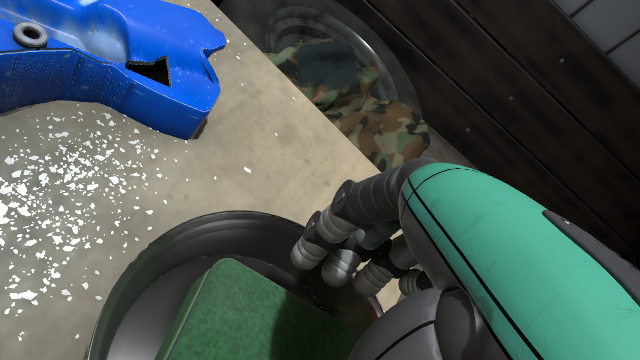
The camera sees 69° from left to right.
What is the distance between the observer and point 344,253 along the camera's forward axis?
0.212 metres

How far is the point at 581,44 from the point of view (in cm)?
84.2

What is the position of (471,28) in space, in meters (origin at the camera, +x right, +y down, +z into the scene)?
(0.288, -0.288, 0.890)

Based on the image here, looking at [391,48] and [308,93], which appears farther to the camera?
[391,48]

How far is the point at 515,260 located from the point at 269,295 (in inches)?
5.53

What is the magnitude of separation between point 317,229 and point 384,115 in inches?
24.22

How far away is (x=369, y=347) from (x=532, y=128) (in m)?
0.979

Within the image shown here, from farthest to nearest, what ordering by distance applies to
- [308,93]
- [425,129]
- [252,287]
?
[425,129] > [308,93] > [252,287]

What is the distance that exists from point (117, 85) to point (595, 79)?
88.6cm

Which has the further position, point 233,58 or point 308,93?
point 308,93

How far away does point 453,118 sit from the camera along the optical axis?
3.338 feet

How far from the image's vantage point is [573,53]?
2.807ft

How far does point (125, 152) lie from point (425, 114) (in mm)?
857

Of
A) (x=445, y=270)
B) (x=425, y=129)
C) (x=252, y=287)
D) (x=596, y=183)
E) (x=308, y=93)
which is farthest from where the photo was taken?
(x=596, y=183)

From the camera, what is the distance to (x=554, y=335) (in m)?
0.075

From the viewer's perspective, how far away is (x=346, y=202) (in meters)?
0.178

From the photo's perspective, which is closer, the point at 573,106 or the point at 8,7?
the point at 8,7

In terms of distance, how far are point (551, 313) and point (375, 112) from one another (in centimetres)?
71.0

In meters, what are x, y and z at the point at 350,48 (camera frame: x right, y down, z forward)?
(0.052, -0.224, 0.796)

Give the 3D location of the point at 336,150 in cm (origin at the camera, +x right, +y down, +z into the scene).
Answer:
(1.3, -2.3, 36.5)

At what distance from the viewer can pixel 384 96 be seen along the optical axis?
86.7 centimetres

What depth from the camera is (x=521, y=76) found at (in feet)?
2.995

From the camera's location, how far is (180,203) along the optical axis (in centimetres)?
26.3
